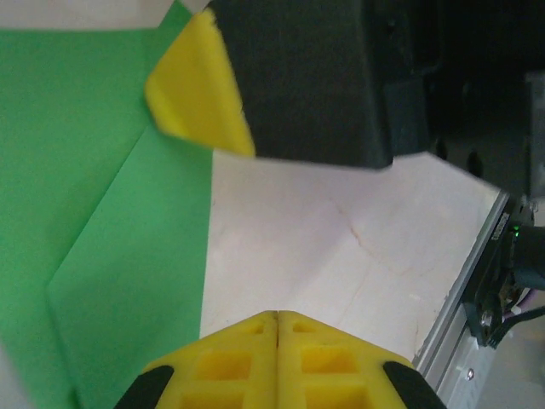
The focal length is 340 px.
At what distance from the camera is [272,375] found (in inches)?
2.38

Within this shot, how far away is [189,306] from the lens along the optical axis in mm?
116

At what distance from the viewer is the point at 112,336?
9.9 cm

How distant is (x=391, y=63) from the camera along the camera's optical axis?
78mm

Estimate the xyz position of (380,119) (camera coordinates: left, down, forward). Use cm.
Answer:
(-2.5, -2.0, 7.8)

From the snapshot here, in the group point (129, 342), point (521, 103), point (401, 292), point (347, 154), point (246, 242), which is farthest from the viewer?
point (401, 292)

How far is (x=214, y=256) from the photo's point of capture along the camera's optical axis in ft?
0.399

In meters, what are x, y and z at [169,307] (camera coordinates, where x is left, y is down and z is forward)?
(0.034, 0.034, 0.111)

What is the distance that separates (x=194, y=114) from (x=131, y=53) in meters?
0.033

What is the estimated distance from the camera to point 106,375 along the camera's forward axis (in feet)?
0.323

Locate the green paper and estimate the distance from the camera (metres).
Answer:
(96, 216), 0.095 metres

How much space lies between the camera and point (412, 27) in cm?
7.6

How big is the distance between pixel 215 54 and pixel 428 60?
0.050m

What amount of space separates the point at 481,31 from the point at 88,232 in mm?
105

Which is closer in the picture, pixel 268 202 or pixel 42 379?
pixel 42 379

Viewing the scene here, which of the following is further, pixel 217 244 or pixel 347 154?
pixel 217 244

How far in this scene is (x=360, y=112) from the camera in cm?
7.5

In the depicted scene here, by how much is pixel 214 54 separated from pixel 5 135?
5.5cm
